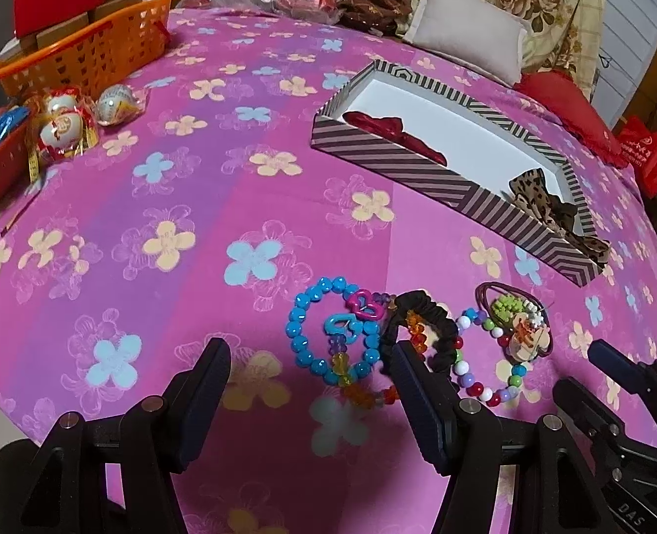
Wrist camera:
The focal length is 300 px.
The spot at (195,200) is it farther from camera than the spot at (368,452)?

Yes

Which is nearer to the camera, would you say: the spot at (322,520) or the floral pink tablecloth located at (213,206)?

The spot at (322,520)

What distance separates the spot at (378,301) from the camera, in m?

About 0.183 metres

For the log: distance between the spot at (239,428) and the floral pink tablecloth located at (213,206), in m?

About 0.154 metres

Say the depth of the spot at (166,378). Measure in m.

About 0.143 metres

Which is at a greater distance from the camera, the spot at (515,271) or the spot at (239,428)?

The spot at (515,271)

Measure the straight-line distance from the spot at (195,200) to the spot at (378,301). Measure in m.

About 0.152 metres

